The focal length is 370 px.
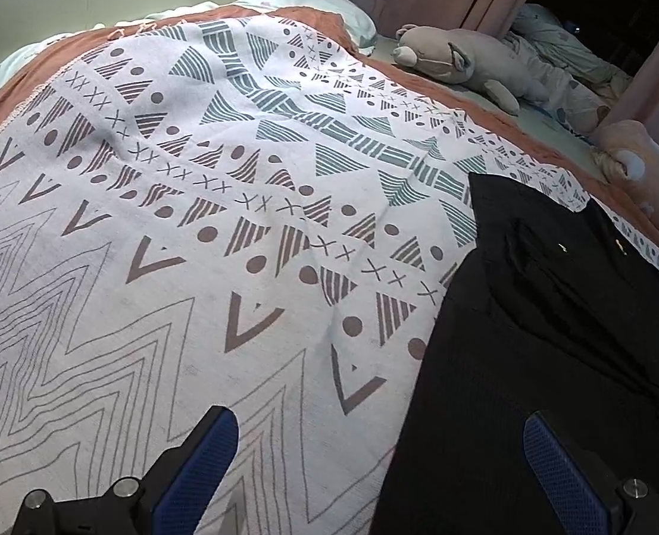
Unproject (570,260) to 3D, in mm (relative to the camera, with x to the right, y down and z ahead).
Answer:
(278, -15, 362)

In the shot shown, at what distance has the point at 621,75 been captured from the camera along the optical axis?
1132 mm

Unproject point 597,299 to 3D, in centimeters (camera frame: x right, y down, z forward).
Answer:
(29.2, 2.8, 32.3)

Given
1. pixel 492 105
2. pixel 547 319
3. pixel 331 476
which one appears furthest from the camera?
pixel 492 105

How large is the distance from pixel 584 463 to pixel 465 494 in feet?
0.34

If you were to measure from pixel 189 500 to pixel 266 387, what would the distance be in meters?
0.10

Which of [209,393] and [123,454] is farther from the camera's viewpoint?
[209,393]

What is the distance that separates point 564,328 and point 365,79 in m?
0.56

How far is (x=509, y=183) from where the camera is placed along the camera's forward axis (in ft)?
1.50

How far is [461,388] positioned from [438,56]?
0.92m

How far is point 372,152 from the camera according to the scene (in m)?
0.43

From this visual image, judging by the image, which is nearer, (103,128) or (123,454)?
(123,454)

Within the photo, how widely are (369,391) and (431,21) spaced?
1.47 metres

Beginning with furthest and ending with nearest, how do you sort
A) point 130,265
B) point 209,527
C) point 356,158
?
point 356,158, point 130,265, point 209,527

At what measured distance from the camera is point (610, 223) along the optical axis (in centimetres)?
47.7

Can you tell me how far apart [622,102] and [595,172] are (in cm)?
59.9

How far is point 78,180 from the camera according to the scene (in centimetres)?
25.8

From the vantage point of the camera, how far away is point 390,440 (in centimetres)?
17.5

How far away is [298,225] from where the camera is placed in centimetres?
26.7

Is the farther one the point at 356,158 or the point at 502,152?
the point at 502,152

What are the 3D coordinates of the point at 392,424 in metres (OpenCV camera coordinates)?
(0.032, 0.084, 0.182)

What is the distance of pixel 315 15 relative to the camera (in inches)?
29.02

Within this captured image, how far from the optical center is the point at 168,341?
184 mm
